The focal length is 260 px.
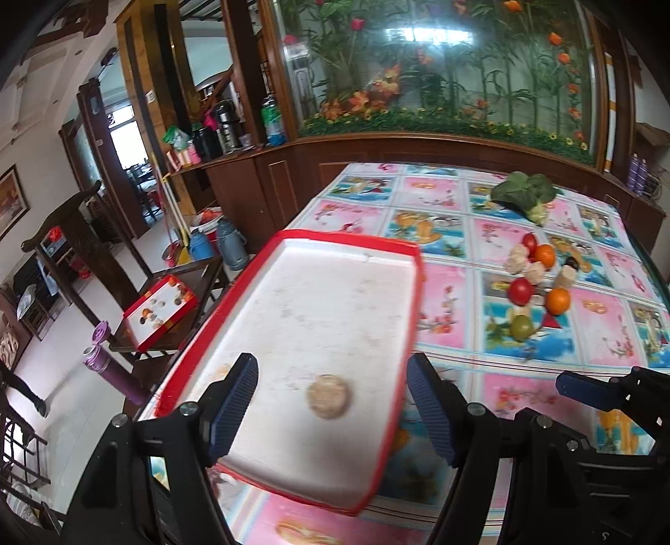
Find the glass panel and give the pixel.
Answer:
[431,63]

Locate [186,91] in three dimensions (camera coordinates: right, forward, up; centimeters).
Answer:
(-113.1, 132.7, 154.8)

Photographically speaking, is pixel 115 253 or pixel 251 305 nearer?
pixel 251 305

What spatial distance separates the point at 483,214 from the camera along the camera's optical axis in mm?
392

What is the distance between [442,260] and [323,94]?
129.0 centimetres

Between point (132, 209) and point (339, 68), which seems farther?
point (132, 209)

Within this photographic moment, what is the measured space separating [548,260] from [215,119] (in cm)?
193.0

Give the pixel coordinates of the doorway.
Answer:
[126, 138]

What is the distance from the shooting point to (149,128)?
4.444 ft

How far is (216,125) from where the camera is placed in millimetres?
1370

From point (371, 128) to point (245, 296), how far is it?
1.216 meters

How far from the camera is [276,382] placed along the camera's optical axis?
0.223 metres

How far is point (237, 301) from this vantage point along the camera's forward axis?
29.0 cm

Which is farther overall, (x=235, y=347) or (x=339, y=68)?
(x=339, y=68)

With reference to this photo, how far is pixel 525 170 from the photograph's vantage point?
2.933 ft

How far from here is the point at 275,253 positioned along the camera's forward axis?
0.353 metres

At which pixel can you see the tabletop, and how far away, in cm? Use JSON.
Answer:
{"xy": [524, 390], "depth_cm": 17.3}

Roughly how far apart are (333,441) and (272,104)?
150.9cm

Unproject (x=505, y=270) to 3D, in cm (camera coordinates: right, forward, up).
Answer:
(23.2, 28.6, 2.4)

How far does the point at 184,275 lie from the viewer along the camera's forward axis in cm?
88.2
